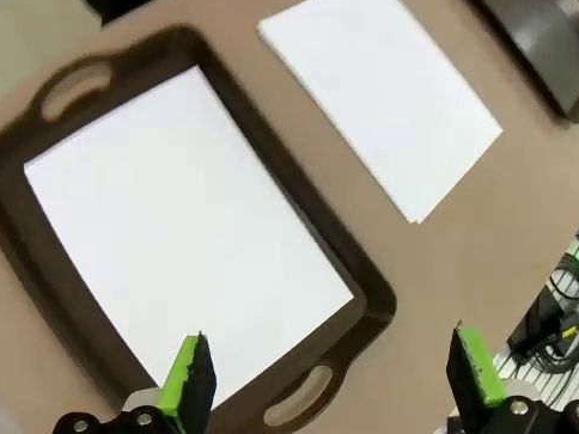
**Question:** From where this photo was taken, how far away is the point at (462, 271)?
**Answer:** Approximately 49.7 centimetres.

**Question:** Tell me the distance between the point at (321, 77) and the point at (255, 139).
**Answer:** Approximately 11.9 centimetres.

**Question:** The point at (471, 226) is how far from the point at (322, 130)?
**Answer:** Approximately 22.5 centimetres.

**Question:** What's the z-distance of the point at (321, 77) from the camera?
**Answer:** Approximately 48.9 centimetres.

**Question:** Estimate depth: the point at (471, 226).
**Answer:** Approximately 51.3 centimetres.

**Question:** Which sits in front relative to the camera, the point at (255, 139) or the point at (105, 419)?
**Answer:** The point at (105, 419).

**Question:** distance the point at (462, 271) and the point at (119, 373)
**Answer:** Approximately 40.2 centimetres.

